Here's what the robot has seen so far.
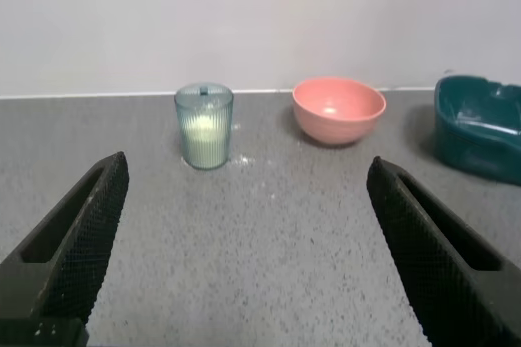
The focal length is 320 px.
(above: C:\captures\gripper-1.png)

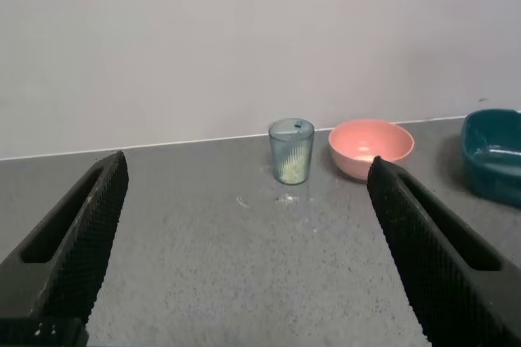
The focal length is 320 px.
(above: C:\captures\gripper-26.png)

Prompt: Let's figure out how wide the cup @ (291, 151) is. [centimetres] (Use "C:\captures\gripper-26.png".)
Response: roughly 7.4 centimeters

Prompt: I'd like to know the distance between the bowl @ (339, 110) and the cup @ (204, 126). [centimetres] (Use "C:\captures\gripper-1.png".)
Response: Roughly 27.0 centimeters.

